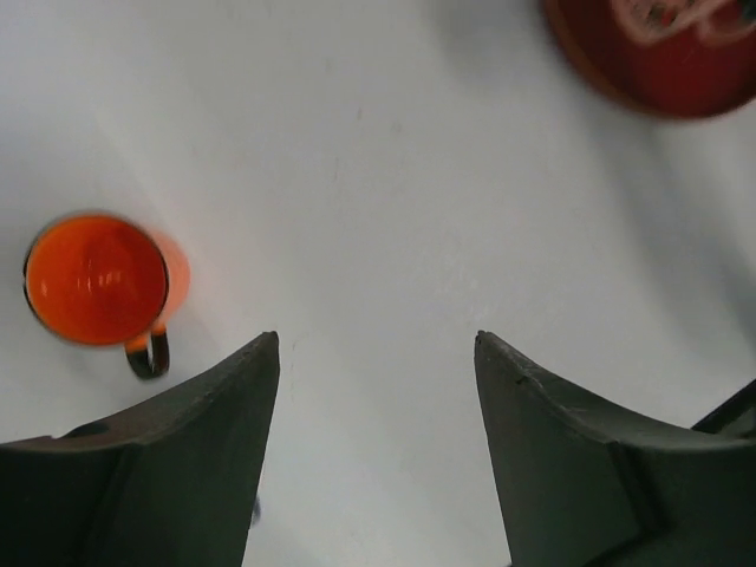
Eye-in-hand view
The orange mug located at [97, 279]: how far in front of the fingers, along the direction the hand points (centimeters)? approx. 15.9 centimeters
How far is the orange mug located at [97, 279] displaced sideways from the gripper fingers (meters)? left 0.227 meters
